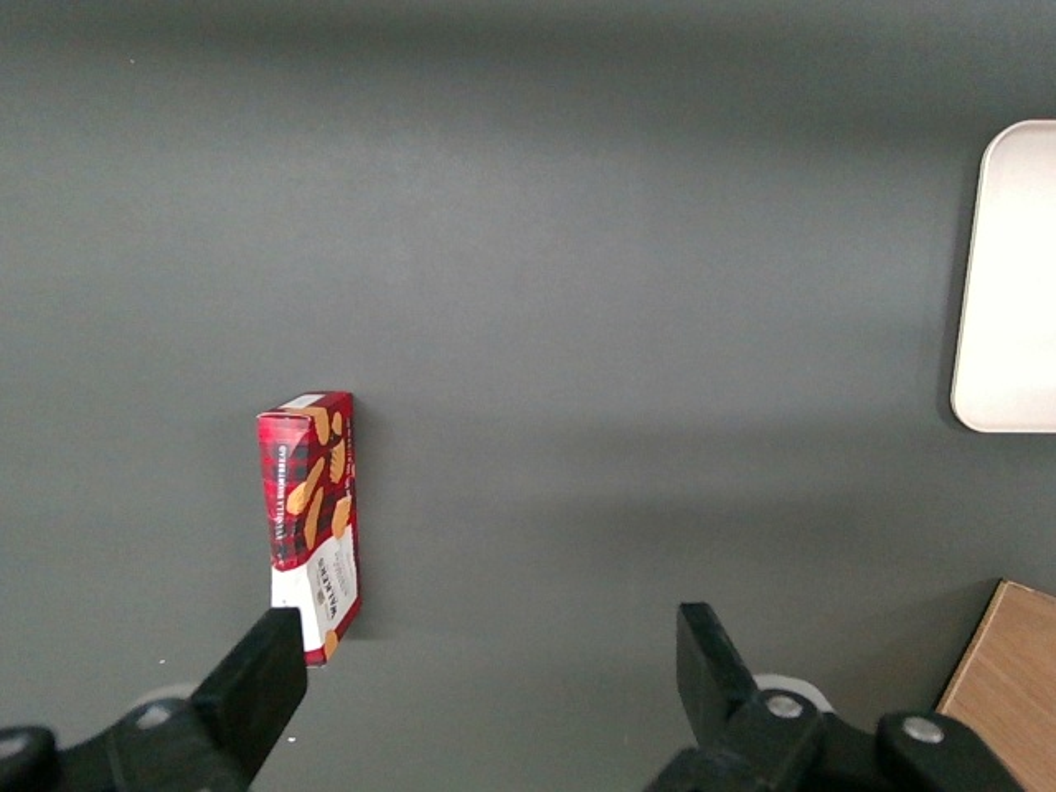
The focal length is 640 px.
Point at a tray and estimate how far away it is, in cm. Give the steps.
Position in the image: (1007, 281)
Opposite edges: (1002, 131), (1002, 433)
Span in the image = 433 - 131 = 302 px
Real span ≈ 24.9 cm
Distance = focal length * real span / span in the image = 640 * 24.9 / 302 = 52.8 cm
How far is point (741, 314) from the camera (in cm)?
53.5
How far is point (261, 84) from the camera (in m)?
0.503
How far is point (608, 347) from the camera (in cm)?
53.9
